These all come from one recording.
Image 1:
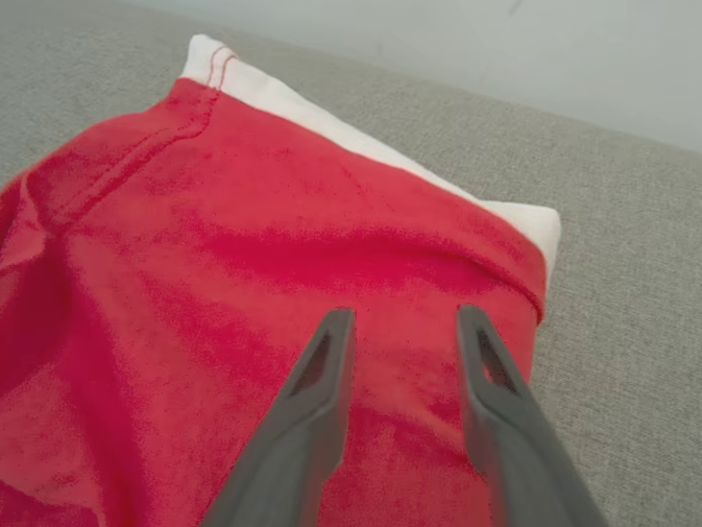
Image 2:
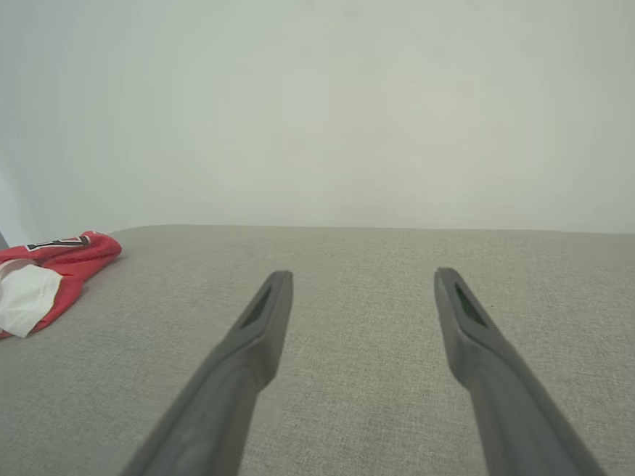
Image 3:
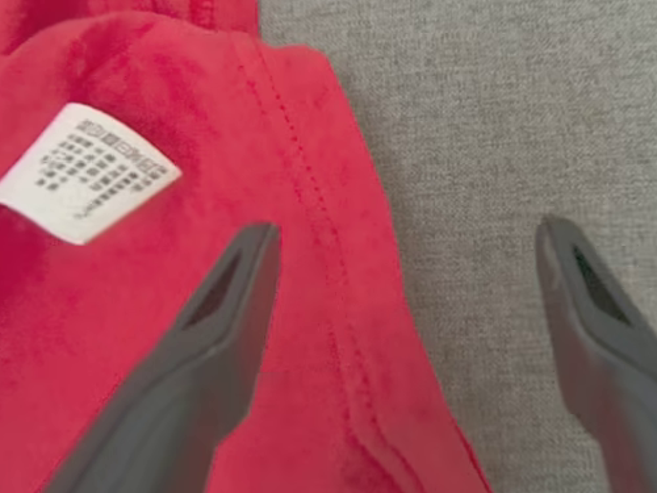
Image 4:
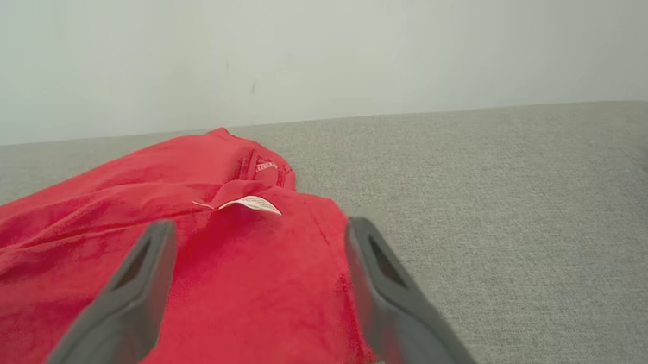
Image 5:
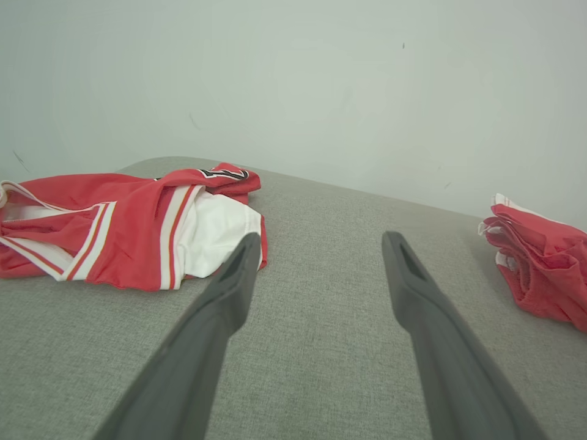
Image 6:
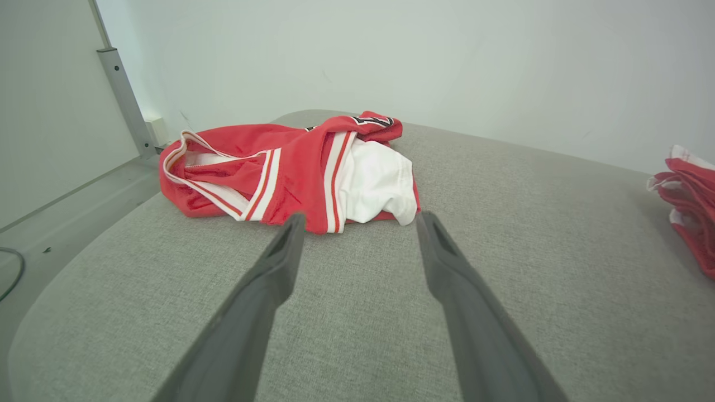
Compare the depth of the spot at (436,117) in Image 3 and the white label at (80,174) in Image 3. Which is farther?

The spot at (436,117) in Image 3

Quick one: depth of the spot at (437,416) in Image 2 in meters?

Approx. 0.195 m

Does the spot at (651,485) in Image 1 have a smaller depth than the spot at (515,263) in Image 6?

Yes

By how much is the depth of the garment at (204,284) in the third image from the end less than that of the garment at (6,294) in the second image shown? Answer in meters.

0.176 m

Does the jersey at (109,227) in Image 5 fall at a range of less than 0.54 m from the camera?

Yes

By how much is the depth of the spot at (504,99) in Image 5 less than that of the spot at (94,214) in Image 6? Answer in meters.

0.199 m

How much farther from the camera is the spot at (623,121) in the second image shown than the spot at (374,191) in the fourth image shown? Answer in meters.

0.117 m

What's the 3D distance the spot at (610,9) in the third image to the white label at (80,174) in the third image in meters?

Approx. 0.124 m

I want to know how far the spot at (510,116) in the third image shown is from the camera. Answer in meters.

Approx. 0.147 m

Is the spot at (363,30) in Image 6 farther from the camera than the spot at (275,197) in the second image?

No

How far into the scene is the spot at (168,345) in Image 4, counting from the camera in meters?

Approx. 0.203 m

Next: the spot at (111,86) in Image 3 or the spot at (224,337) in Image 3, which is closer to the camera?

The spot at (224,337) in Image 3

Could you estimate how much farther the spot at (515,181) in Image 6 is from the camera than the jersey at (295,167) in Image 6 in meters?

Approx. 0.079 m

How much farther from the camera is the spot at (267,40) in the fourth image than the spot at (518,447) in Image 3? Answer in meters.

0.449 m

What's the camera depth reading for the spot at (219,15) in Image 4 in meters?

Approx. 0.572 m

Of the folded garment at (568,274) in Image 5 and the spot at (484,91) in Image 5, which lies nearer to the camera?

The folded garment at (568,274) in Image 5

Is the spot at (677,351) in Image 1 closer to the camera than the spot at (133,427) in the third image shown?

No

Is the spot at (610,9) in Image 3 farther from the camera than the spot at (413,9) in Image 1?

No

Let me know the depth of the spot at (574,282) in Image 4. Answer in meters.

Approx. 0.237 m

